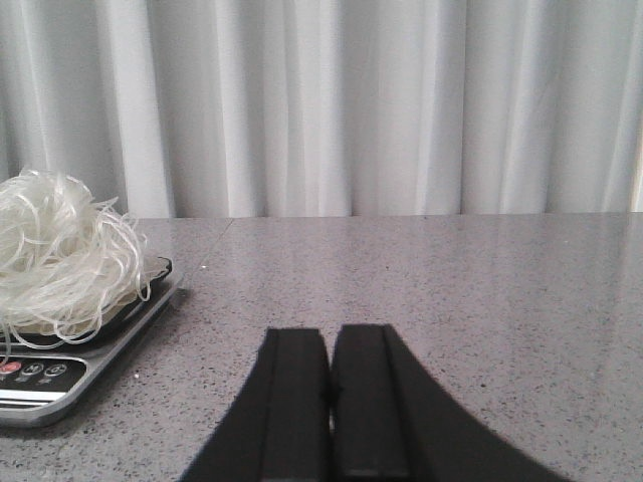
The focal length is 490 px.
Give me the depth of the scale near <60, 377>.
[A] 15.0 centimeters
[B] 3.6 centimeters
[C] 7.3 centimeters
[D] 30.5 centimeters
D
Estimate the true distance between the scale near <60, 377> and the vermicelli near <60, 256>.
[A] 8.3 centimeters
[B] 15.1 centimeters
A
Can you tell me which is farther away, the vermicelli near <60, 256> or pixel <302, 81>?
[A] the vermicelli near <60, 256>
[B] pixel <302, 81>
B
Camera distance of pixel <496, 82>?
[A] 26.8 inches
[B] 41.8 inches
A
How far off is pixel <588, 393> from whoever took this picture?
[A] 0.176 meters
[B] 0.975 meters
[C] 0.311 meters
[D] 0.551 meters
C
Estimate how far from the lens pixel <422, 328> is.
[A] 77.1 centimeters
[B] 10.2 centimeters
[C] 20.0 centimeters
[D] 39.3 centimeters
D
